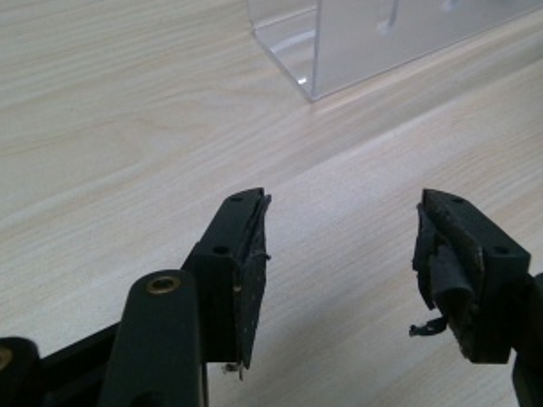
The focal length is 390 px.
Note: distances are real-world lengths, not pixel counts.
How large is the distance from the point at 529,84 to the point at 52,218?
234 mm

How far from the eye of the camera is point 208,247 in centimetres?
7.7

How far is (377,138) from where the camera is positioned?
17.5cm

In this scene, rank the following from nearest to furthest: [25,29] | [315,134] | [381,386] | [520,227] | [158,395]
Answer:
[158,395] → [381,386] → [520,227] → [315,134] → [25,29]

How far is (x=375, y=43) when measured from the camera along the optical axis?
179 millimetres

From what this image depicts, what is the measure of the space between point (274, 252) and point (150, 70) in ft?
0.393

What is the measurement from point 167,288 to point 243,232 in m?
0.020

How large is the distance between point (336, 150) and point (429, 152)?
0.140 ft

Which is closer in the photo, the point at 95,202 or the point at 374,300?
the point at 374,300

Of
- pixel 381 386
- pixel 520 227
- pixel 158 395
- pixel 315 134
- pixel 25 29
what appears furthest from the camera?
pixel 25 29

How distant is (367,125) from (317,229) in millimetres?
61

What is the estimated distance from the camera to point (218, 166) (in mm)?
170

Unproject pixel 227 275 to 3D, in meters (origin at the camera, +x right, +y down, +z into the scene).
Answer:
(-0.008, 0.014, 0.074)

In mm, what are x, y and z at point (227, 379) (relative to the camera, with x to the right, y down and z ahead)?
(-14, 56, 126)

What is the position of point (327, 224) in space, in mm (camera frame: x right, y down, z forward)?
(23, 8, 154)

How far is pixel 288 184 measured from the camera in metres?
0.164

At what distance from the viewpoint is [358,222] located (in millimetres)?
154

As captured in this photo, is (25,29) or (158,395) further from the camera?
(25,29)

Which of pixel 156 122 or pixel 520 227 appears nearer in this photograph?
pixel 520 227

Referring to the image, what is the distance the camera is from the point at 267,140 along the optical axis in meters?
0.177

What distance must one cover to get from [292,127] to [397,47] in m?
0.069

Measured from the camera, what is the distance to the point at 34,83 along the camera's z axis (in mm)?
201

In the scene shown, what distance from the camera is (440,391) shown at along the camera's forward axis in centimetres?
12.0
